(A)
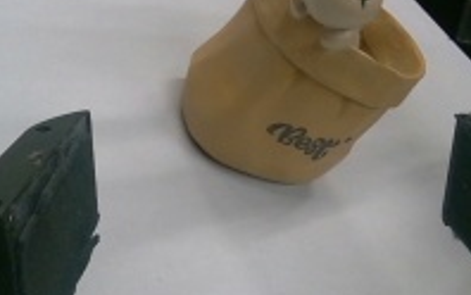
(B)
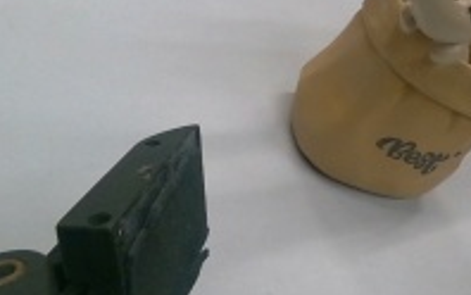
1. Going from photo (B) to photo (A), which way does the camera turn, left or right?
Right
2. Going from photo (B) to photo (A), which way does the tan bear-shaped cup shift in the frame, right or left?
Left
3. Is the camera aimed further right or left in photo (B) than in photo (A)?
Left
